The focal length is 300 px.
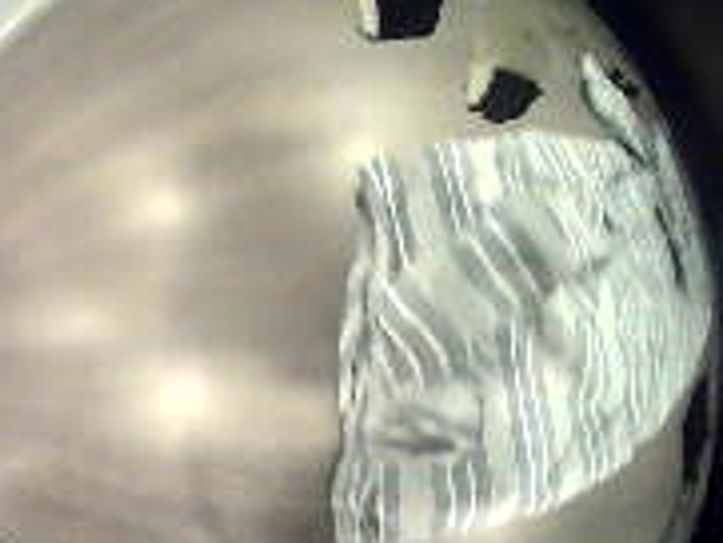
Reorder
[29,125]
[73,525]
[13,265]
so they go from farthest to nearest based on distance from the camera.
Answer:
1. [29,125]
2. [13,265]
3. [73,525]

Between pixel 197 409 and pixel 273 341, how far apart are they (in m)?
0.08

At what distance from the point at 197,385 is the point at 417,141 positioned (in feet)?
0.83

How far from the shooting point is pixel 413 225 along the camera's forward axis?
8.23 inches

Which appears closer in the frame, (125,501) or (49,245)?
(125,501)

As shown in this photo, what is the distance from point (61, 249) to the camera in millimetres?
208

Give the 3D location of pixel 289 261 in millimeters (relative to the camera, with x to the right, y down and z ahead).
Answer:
(-49, -8, 217)

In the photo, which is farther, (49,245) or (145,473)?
(49,245)

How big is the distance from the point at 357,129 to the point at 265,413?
0.741ft

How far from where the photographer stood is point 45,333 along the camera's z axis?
185 mm

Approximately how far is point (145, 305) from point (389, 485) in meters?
0.23

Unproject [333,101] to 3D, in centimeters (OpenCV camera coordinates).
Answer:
(-0.9, -13.9, 25.1)

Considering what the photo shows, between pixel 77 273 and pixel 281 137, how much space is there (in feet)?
0.76

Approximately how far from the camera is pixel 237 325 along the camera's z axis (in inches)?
8.03

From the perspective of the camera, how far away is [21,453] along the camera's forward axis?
0.471 ft

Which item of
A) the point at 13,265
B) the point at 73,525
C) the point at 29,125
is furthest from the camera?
the point at 29,125

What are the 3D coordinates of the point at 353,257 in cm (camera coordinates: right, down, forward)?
(-0.5, -0.9, 22.0)

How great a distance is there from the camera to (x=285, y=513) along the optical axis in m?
0.18

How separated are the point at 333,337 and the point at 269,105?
19.8cm

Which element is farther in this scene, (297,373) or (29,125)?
(29,125)

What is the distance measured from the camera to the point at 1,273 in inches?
7.67

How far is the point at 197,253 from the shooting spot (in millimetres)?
214

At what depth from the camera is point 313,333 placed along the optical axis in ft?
0.68
